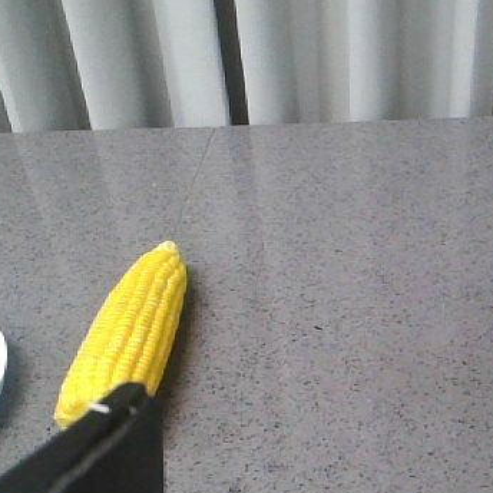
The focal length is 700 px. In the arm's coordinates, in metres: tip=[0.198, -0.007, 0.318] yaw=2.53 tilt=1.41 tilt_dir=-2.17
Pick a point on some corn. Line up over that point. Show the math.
Corn: at (126, 347)
Where the gripper would land: below the picture
Gap right in the picture ≈ -0.140 m
Gap up in the picture ≈ 0.223 m
Picture right, in the arm's axes = (cos(yaw), sin(yaw)) = (cos(2.53), sin(2.53)) = (-0.819, 0.574)
Picture up, in the arm's axes = (-sin(yaw), cos(yaw)) = (-0.574, -0.819)
Move = gap right × picture right + gap up × picture up = -0.140 × (-0.819, 0.574) + 0.223 × (-0.574, -0.819) = (-0.013, -0.263) m
Goal = tip + move = (0.198, -0.007) + (-0.013, -0.263) = (0.185, -0.270) m
Distance to move = √((-0.013)² + (-0.263)²) = 0.263 m
Lined up before the move (within 0.02 m)? 0.263 ≥ 0.02, so no
